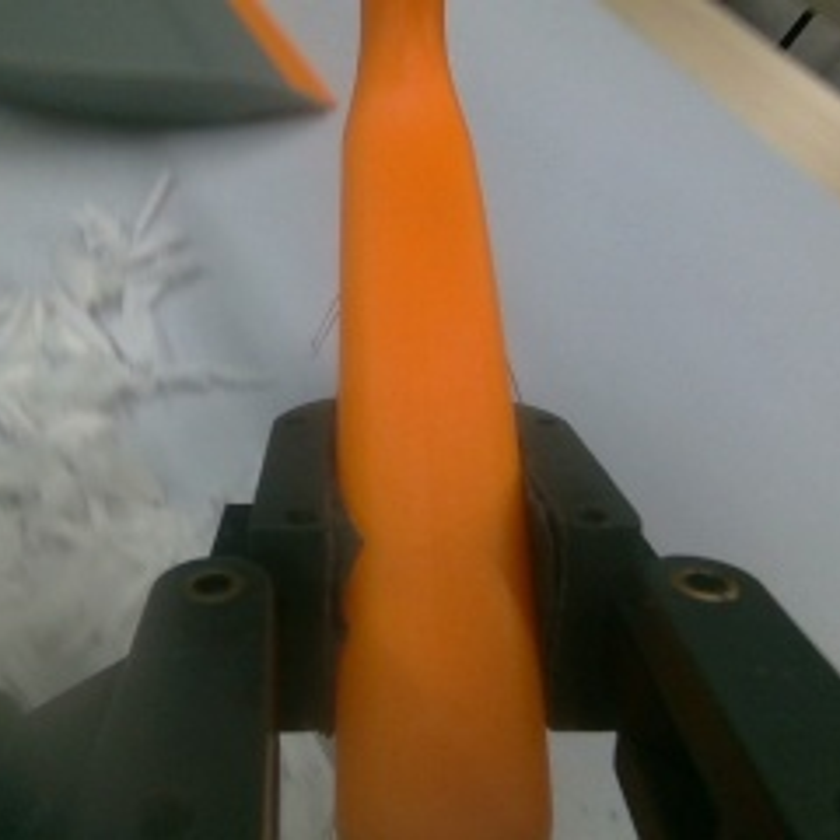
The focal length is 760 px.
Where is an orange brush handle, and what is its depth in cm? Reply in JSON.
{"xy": [439, 719], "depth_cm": 7.5}
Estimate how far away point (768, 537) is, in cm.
20.2
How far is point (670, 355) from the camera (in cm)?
23.5
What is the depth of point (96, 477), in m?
0.19
